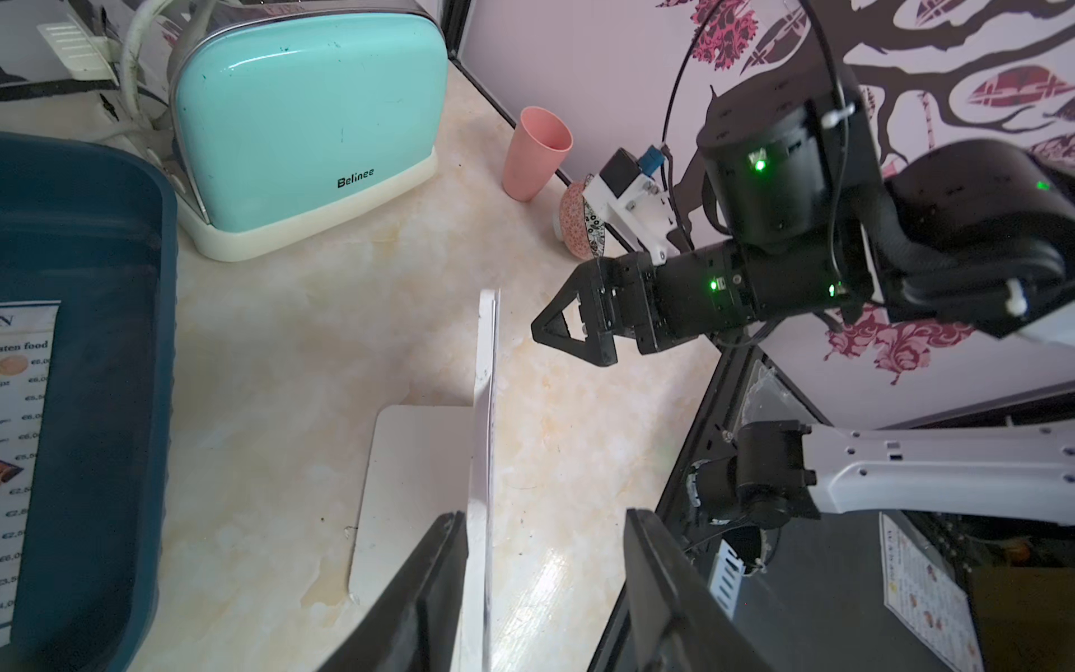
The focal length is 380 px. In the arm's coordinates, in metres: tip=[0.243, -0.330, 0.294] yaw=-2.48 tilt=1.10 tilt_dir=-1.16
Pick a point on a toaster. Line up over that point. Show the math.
Toaster: at (304, 89)
Where the gripper would land: (394, 568)
Error right in the picture: about -0.145 m
Error up in the picture: about 0.286 m
Picture right, in the arm's axes = (cos(yaw), sin(yaw)) = (cos(-2.48), sin(-2.48)) = (-0.789, -0.614)
Picture up, in the arm's axes = (-sin(yaw), cos(yaw)) = (0.614, -0.789)
Move = error right * picture right + error up * picture up = -0.145 * (-0.789, -0.614) + 0.286 * (0.614, -0.789) = (0.290, -0.137) m
Target = tip + move = (0.243, -0.330) + (0.290, -0.137) = (0.533, -0.467) m
Distance to move = sqrt(0.290^2 + (-0.137)^2) = 0.321 m
Lined up to begin with (within 0.02 m)? 0.321 >= 0.02, so no
